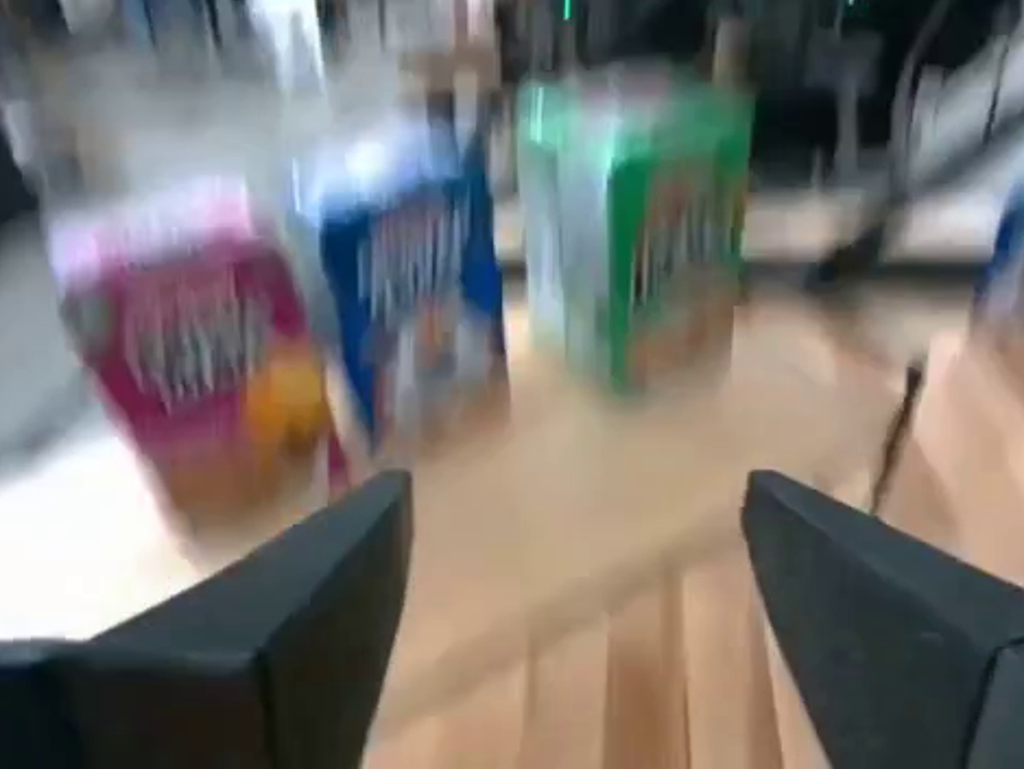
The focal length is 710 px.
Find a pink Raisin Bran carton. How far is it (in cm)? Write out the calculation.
Pixel: (177, 289)
Edges: (104, 386), (303, 322)
Apparent size = √((303 - 104)² + (386 - 322)²) = 209 px
Actual size ≈ 6.9 cm
Depth = focal length × actual size / apparent size = 710 × 6.9 / 209 = 23.4 cm
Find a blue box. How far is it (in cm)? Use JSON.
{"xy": [391, 197], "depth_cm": 25.8}
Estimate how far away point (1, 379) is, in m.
2.357
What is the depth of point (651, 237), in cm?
30.0
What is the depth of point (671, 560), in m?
0.271
